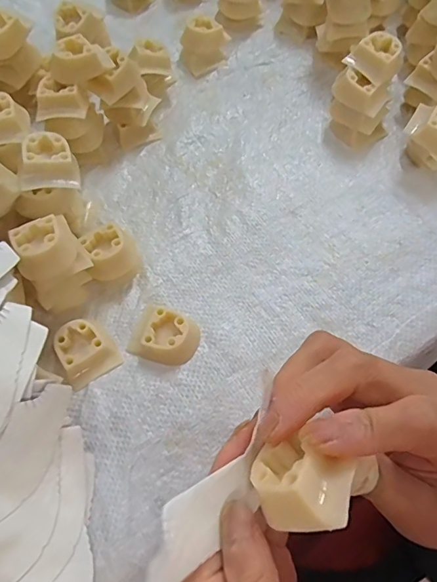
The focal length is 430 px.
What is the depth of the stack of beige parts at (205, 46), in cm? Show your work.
Edge pixels: (198, 15), (198, 77)
Actual size ≈ 6.1 cm
Apparent size = 77 - 15 = 62 px
Depth = focal length × actual size / apparent size = 430 × 6.1 / 62 = 42.3 cm
